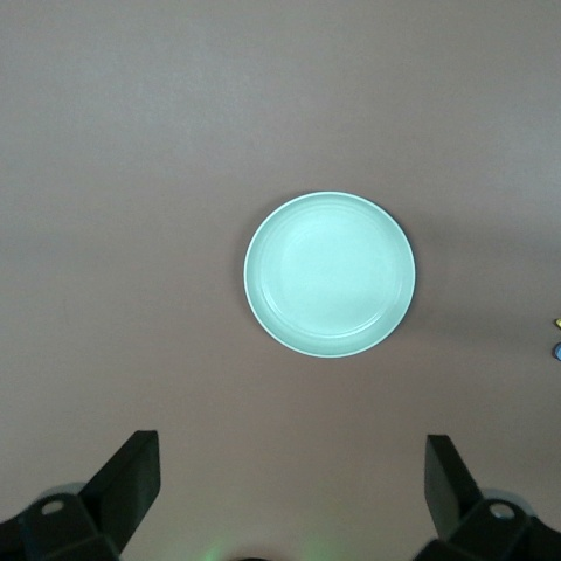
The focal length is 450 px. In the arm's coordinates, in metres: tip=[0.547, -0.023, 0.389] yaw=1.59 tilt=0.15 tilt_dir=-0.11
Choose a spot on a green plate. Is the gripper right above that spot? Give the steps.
Green plate: at (330, 262)
Spot straight below the gripper: (319, 261)
Gap right in the picture ≈ 0.014 m
Gap up in the picture ≈ -0.001 m
Picture right, in the arm's axes = (cos(yaw), sin(yaw)) = (cos(1.59), sin(1.59)) = (-0.019, 1.000)
Picture up, in the arm's axes = (-sin(yaw), cos(yaw)) = (-1.000, -0.019)
Move = gap right * picture right + gap up * picture up = 0.014 * (-0.019, 1.000) + (-0.001) * (-1.000, -0.019) = (0.001, 0.014) m
Target = tip + move = (0.547, -0.023) + (0.001, 0.014) = (0.548, -0.009) m
Distance to move = sqrt(0.001^2 + 0.014^2) = 0.014 m
Lined up (within 0.02 m)? 0.014 < 0.02, so yes
